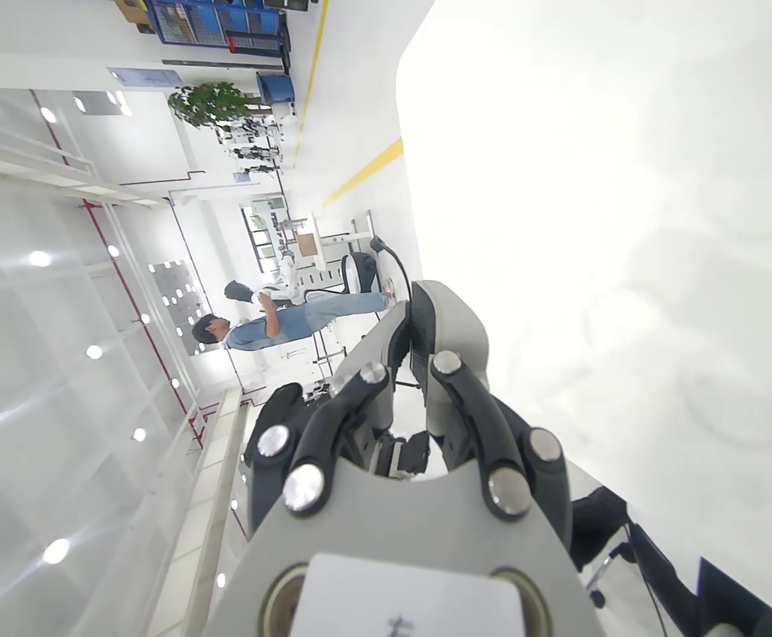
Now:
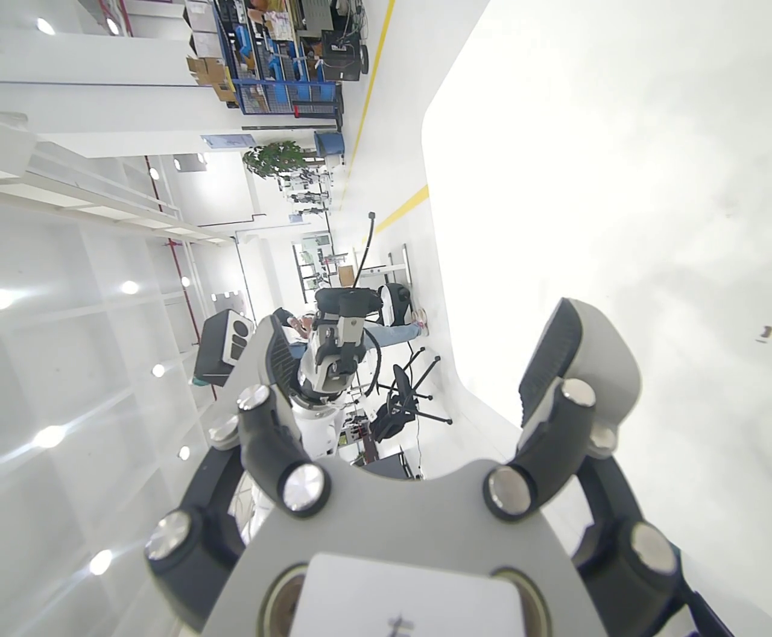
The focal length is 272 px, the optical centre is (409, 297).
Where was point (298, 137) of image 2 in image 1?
[237, 78]
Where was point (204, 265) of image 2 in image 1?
[134, 231]
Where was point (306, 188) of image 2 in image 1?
[252, 142]
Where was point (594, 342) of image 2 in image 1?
moved
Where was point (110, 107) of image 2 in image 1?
out of view
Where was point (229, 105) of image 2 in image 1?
[141, 28]
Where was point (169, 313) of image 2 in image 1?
[96, 288]
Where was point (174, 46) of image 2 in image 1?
out of view
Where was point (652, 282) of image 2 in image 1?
[672, 281]
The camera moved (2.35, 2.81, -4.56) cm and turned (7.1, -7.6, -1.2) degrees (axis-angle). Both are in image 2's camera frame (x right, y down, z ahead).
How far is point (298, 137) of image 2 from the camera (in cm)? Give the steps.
Same point in image 1: (237, 78)
Lens distortion: small
Corrected for the turn = (237, 78) rotated by (-7.1, 7.6, 1.2) degrees = (299, 138)
Shift in x = 299 - 298 = 1 px, too small to triangulate
Depth ≈ 506.3 cm
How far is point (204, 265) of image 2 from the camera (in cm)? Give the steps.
Same point in image 1: (134, 231)
Lens distortion: small
Corrected for the turn = (134, 231) rotated by (-7.1, 7.6, 1.2) degrees = (204, 266)
Shift in y = 266 - 265 = 1 px, too small to triangulate
Depth ≈ 641.8 cm
